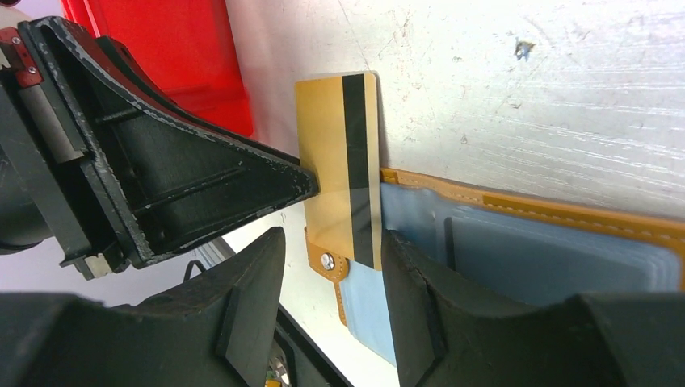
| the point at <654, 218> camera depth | 7.7 cm. |
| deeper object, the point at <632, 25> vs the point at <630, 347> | The point at <632, 25>. |
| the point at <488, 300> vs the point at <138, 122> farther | The point at <138, 122>. |
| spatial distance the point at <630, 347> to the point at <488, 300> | 4.3 cm. |
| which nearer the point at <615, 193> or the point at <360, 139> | The point at <615, 193>. |
